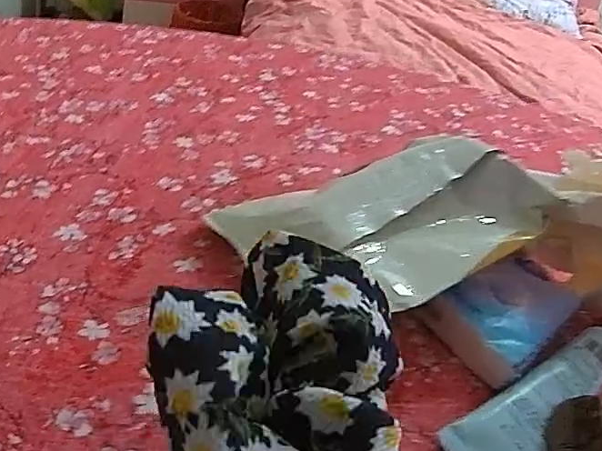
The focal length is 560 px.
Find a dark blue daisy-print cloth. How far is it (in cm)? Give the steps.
Location: (276, 388)
Edges: (170, 450), (387, 407)
Size in pixels = √((387 - 170)² + (450 - 407)²) = 221 px
Actual size ≈ 3.5 cm
Depth = focal length · actual size / size in pixels = 560 · 3.5 / 221 = 8.9 cm
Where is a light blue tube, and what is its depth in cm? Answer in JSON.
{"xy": [531, 415], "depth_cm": 19.2}
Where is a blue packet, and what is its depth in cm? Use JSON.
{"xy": [513, 325], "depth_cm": 21.2}
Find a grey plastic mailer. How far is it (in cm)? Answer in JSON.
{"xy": [404, 215], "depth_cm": 21.7}
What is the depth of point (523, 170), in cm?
22.0
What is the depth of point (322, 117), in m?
0.341
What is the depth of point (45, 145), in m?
0.267
